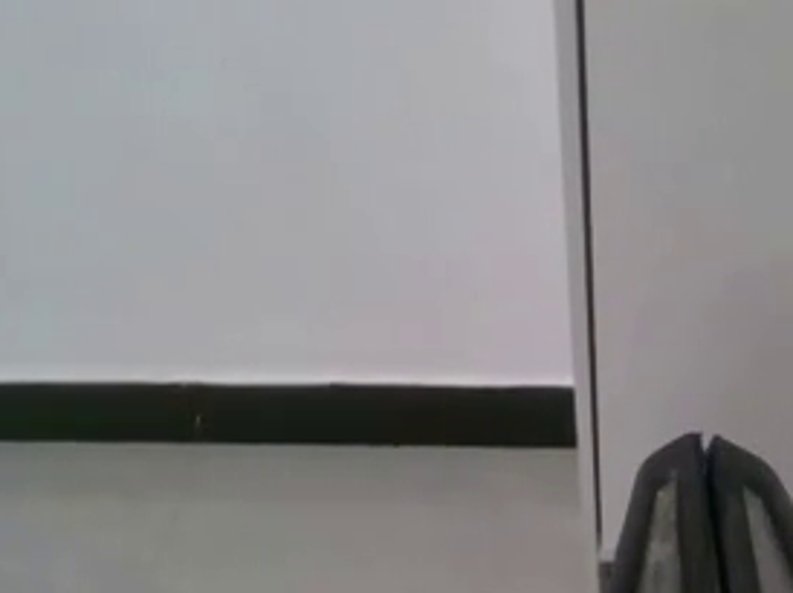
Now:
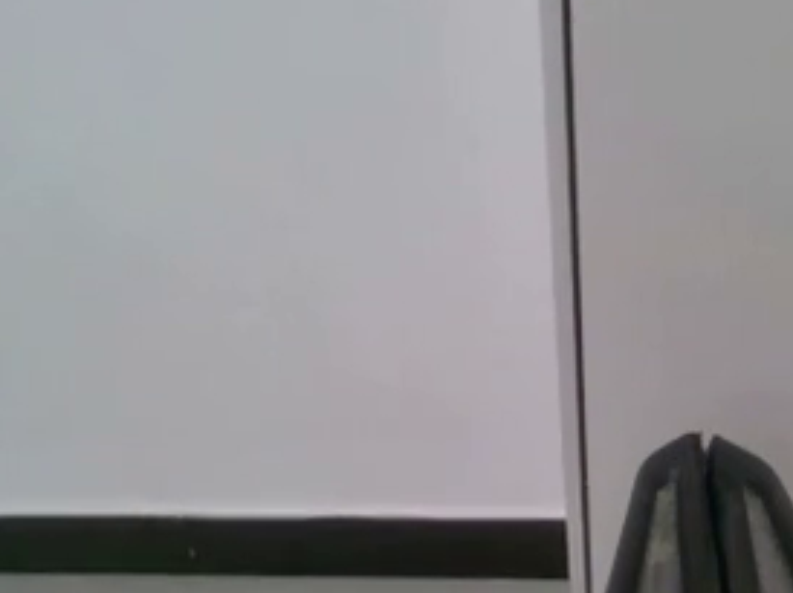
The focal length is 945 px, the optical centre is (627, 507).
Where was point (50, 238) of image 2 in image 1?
[36, 90]
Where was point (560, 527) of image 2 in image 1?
[568, 398]
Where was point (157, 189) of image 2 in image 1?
[145, 36]
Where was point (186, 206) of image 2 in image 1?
[176, 55]
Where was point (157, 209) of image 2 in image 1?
[146, 58]
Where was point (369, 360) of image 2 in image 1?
[370, 221]
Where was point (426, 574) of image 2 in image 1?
[433, 442]
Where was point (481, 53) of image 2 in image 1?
out of view
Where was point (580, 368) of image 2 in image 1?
[589, 221]
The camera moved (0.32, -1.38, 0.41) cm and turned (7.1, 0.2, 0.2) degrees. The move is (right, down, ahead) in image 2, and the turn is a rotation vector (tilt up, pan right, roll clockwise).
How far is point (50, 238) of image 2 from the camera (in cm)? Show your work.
Same point in image 1: (36, 90)
Lens distortion: too large to triangulate
Depth by eye ≈ 79.0 cm
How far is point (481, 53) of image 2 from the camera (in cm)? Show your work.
Same point in image 1: out of view, so can't triangulate
Depth by eye ≈ 70.2 cm
